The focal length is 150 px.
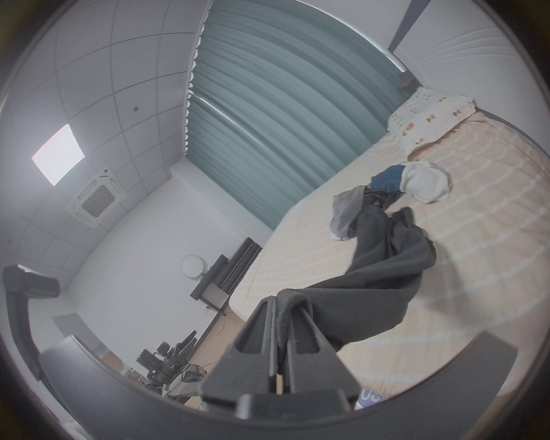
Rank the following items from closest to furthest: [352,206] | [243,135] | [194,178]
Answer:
[352,206]
[243,135]
[194,178]

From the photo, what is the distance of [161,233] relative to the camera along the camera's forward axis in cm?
268.7

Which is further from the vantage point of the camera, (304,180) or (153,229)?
(153,229)

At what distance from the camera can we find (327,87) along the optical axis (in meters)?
1.092

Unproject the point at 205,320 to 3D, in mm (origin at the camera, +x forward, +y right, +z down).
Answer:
(2484, -1394, 2022)

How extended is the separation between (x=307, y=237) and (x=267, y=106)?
159.9 centimetres

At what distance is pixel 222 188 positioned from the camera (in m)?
3.214

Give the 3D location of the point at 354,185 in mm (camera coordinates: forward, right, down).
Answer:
(860, 508, -219)

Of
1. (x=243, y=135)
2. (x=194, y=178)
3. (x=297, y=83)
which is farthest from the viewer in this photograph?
(x=194, y=178)

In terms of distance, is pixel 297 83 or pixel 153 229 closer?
pixel 297 83

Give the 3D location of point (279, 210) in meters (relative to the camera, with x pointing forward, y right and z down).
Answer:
(2.808, 0.089, -0.170)

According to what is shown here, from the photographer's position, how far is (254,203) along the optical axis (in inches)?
120.17

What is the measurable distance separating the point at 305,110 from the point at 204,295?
3.467m

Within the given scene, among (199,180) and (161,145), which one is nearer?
(161,145)

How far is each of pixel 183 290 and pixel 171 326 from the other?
2.640 ft

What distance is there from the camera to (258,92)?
1411 mm

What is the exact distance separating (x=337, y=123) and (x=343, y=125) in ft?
0.194

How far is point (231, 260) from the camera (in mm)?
2825

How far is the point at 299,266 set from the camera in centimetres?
76.1

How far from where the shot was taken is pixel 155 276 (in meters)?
2.366

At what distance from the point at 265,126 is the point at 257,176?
878 millimetres

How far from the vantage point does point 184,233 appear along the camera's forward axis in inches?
114.16

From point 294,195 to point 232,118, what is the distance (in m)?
1.494
